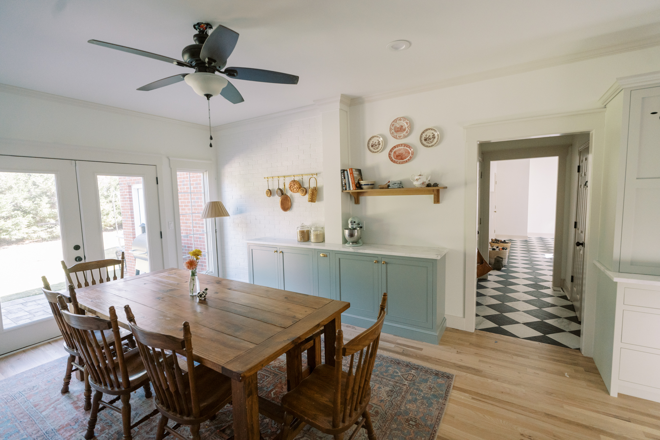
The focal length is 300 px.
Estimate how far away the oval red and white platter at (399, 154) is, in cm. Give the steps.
Endpoints: (388, 153), (413, 153)
Real span ≈ 28.8 cm
Apparent span = 413 - 388 = 25 px
Depth = focal length · real span / apparent span = 300 · 28.8 / 25 = 345.6 cm
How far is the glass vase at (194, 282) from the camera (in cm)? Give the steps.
Endpoints: (194, 269), (194, 295)
Real span ≈ 20.2 cm
Apparent span = 295 - 269 = 26 px
Depth = focal length · real span / apparent span = 300 · 20.2 / 26 = 233.1 cm
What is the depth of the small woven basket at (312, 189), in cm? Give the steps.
Endpoints: (313, 176), (312, 202)
Real span ≈ 34.1 cm
Apparent span = √((313 - 312)² + (202 - 176)²) = 26 px
Depth = focal length · real span / apparent span = 300 · 34.1 / 26 = 393.5 cm
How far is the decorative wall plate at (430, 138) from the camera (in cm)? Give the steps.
Endpoints: (419, 137), (440, 137)
Real span ≈ 22.2 cm
Apparent span = 440 - 419 = 21 px
Depth = focal length · real span / apparent span = 300 · 22.2 / 21 = 317.1 cm
